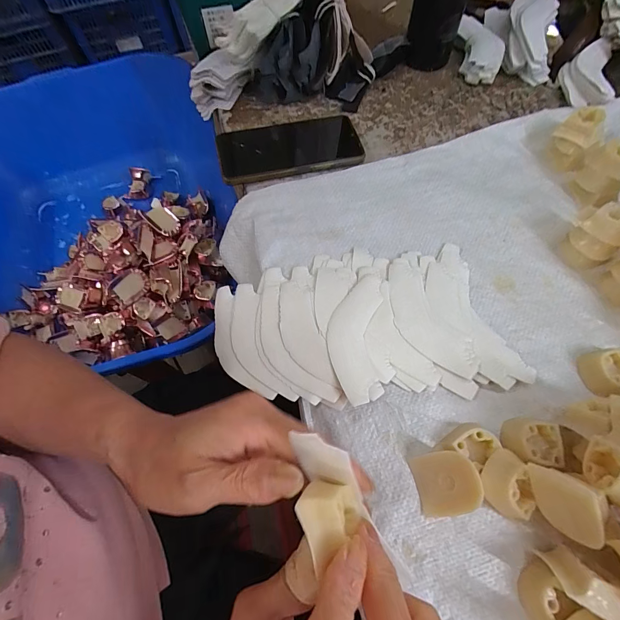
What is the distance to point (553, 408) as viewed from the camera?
27.5 centimetres

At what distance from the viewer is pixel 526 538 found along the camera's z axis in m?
0.238

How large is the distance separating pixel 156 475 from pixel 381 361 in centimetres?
18.0

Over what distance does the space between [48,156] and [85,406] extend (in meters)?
0.716

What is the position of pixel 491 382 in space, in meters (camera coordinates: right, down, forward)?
(0.147, 0.059, 0.279)

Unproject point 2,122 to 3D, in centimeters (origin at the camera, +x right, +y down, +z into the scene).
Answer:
(-56.8, -34.6, 63.4)

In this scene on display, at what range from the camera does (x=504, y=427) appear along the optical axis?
0.270 m

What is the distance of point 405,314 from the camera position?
30.4 cm

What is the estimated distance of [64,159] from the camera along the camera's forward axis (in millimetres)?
714

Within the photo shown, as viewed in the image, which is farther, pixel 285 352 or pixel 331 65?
pixel 331 65

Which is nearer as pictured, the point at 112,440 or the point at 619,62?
the point at 112,440

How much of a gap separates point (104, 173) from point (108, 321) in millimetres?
420

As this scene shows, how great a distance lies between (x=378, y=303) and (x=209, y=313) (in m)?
0.294

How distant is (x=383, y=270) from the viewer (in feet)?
1.067

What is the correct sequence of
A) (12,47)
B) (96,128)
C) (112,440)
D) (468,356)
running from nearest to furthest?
(112,440)
(468,356)
(96,128)
(12,47)

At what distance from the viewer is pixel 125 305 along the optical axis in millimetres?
465

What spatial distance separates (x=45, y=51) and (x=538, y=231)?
186.5 cm

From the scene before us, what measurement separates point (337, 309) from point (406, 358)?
7.1 centimetres

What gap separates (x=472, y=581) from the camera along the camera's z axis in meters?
0.227

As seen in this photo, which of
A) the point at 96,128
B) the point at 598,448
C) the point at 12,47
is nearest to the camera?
the point at 598,448

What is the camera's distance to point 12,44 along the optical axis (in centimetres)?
128.8

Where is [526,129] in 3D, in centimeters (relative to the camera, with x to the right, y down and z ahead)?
(25.4, -21.1, 40.3)

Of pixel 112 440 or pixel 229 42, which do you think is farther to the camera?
pixel 229 42
